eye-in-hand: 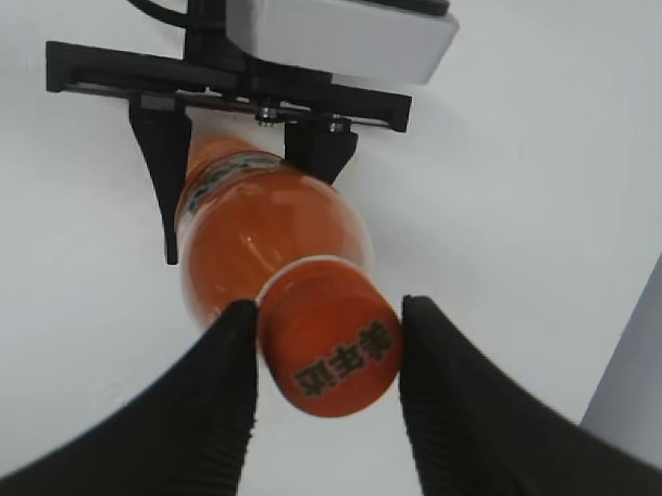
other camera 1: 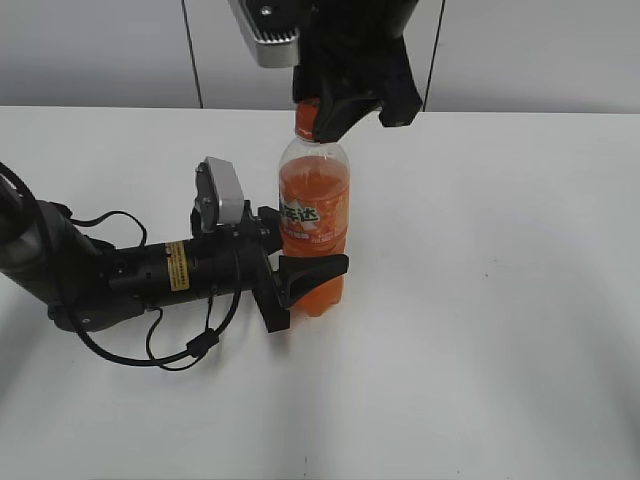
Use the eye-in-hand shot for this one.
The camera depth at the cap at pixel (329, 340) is 4 inches.
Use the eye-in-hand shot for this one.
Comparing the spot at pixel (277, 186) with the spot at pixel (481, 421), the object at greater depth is the spot at pixel (277, 186).
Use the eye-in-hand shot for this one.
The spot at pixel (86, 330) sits 13 inches from the camera.
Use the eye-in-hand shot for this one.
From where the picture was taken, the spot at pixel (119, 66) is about 8 inches away.
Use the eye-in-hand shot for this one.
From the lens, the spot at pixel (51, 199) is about 12 inches away.
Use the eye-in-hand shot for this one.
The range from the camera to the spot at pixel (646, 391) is 21 inches.
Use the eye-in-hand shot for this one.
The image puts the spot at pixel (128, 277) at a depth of 13 inches.
